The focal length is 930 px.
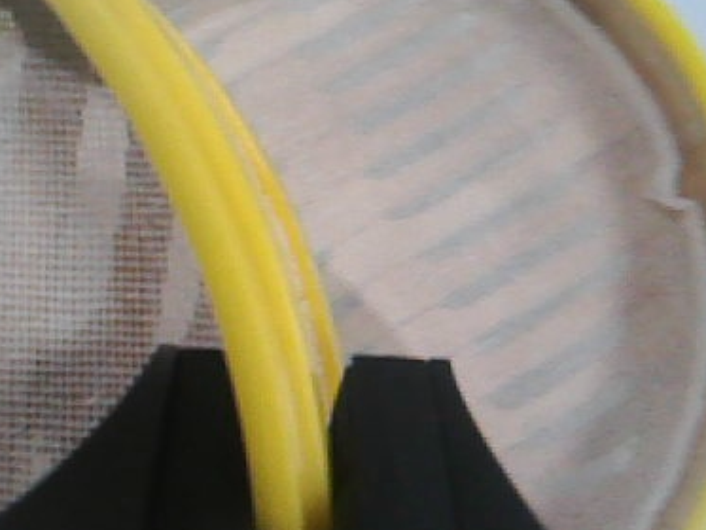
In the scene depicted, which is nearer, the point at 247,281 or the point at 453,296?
the point at 247,281

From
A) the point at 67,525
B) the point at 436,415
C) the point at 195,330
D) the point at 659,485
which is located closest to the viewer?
the point at 67,525

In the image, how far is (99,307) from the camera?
140 mm

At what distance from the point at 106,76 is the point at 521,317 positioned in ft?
0.60

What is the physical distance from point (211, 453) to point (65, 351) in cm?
5.4

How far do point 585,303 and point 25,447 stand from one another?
16.6 centimetres

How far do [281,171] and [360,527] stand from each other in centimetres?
18.2

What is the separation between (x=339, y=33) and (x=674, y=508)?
0.507 ft

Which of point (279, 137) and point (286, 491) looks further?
point (279, 137)

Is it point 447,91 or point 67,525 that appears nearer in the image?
point 67,525

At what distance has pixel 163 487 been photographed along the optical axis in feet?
0.29

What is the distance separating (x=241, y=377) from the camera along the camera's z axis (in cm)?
9.2

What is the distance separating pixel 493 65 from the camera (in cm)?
26.6

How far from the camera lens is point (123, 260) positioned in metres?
0.14

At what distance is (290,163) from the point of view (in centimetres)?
25.9

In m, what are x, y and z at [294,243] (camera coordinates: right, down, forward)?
(-0.009, -0.003, 0.137)

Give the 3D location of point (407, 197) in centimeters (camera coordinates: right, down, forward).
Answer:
(1.5, -1.9, 26.1)

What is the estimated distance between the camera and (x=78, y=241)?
14.0cm

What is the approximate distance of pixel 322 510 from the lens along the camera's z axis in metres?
0.09

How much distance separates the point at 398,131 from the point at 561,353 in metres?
0.08

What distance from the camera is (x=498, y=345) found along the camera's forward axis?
0.842 feet

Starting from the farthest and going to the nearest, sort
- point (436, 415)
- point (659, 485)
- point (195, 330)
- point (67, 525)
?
point (659, 485), point (195, 330), point (436, 415), point (67, 525)

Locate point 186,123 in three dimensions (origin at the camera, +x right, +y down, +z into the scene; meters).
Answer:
(-0.017, -0.014, 0.093)
